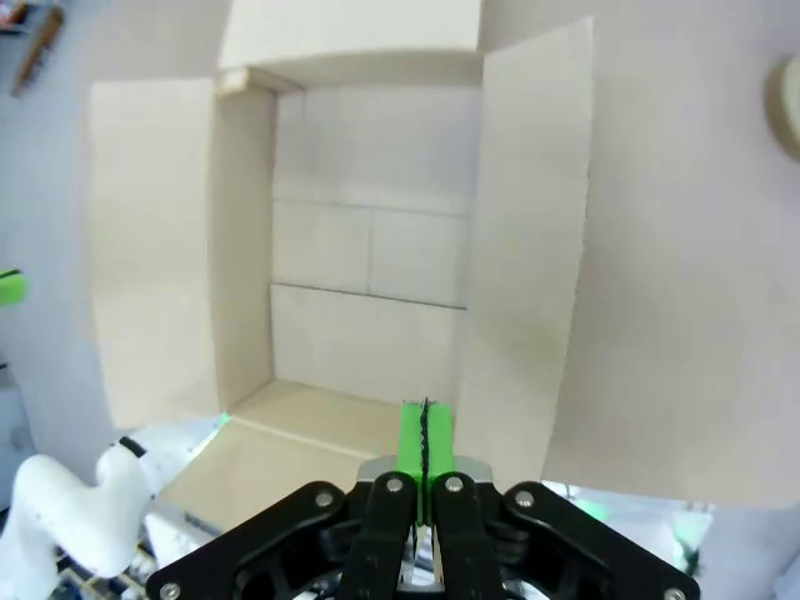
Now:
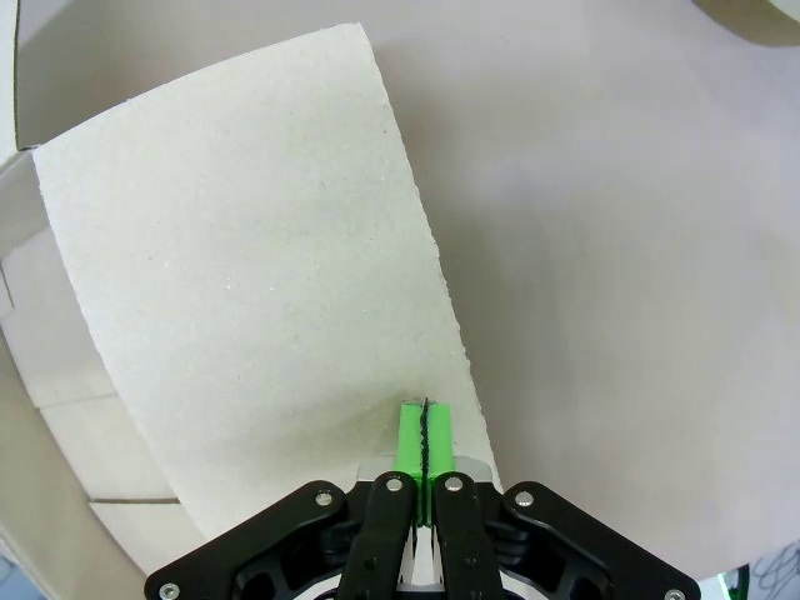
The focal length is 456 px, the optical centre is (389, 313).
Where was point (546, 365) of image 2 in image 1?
[656, 267]
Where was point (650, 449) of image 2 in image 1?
[693, 346]
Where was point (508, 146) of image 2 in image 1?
[675, 149]
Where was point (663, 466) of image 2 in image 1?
[696, 363]
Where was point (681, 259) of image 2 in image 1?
[738, 240]
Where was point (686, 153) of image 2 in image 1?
[756, 189]
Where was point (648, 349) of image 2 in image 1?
[708, 281]
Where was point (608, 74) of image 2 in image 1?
[731, 136]
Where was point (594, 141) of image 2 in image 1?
[714, 164]
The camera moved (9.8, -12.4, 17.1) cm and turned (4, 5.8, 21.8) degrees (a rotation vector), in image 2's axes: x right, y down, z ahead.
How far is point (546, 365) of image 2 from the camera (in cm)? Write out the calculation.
In image 1: (656, 267)
Lens distortion: too large to triangulate
Depth by eye ≈ 22.4 cm
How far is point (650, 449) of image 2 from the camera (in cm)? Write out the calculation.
In image 1: (693, 346)
Lens distortion: too large to triangulate
Depth by eye ≈ 22.6 cm
